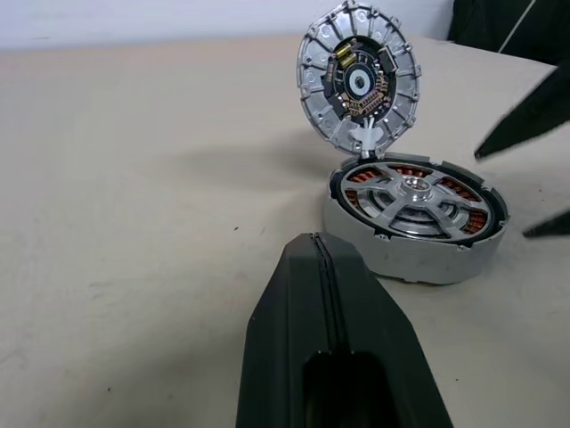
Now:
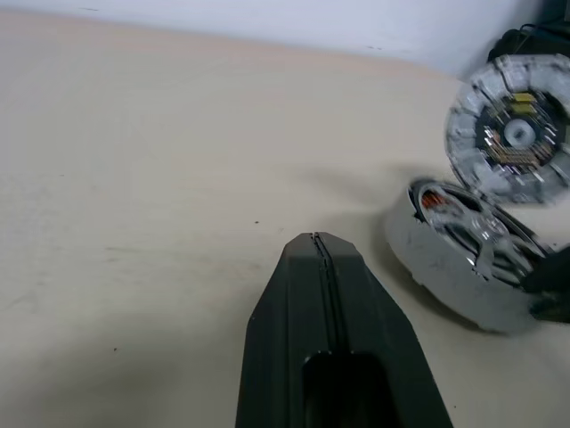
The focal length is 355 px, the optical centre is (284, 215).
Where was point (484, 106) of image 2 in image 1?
moved
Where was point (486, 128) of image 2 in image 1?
moved
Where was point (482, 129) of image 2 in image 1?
moved
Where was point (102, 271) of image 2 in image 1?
[88, 310]
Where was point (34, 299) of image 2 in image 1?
[22, 352]
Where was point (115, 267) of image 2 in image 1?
[100, 304]
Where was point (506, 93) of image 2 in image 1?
moved
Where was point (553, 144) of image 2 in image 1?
moved
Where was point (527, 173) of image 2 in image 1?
moved
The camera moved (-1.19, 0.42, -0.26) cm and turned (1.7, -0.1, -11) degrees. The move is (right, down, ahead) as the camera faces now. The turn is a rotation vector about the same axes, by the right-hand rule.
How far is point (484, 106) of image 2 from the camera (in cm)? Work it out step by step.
In image 1: it moved, so can't triangulate
Depth ≈ 18.6 cm
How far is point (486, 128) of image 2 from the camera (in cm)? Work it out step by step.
In image 1: it moved, so can't triangulate
Depth ≈ 18.7 cm
